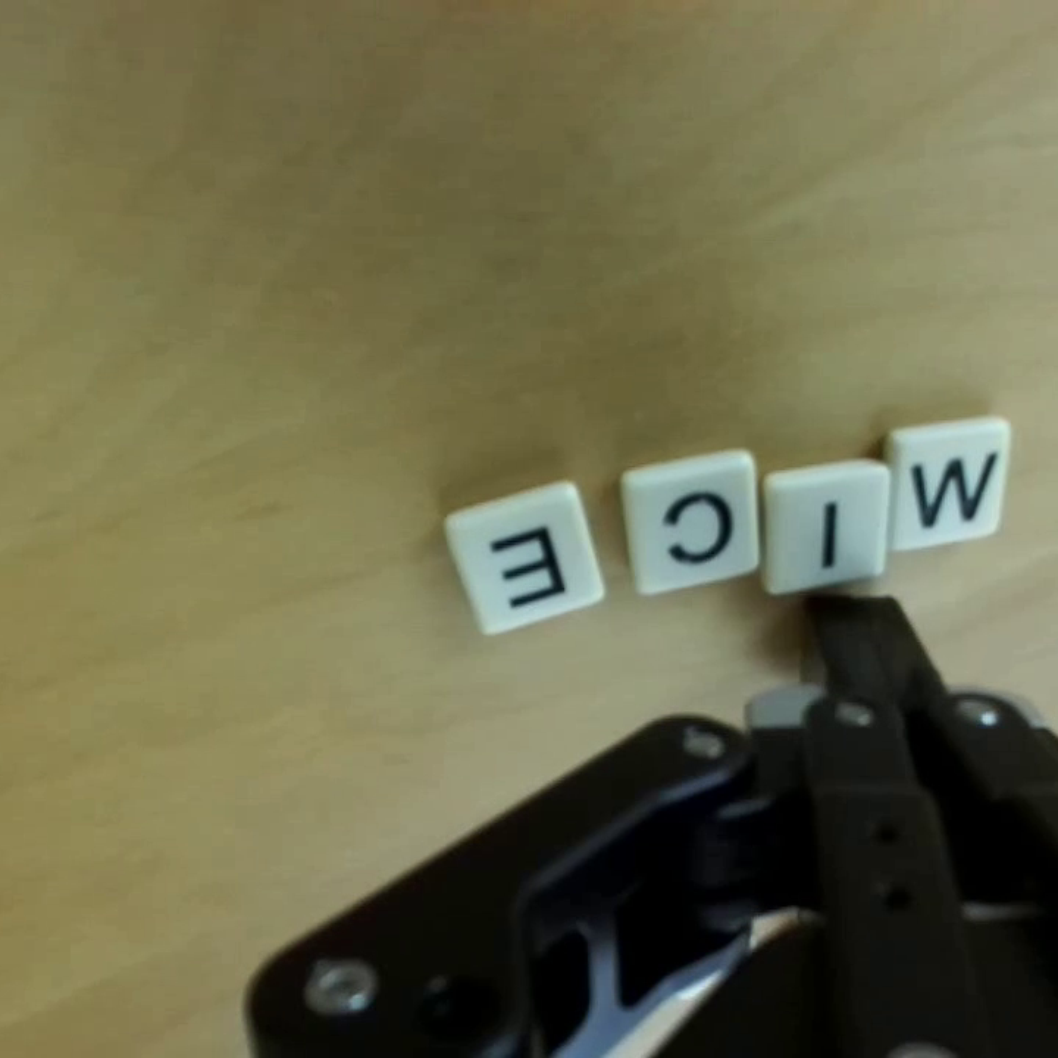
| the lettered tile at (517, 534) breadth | 1.8 centimetres |
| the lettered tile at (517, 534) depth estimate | 14.5 centimetres |
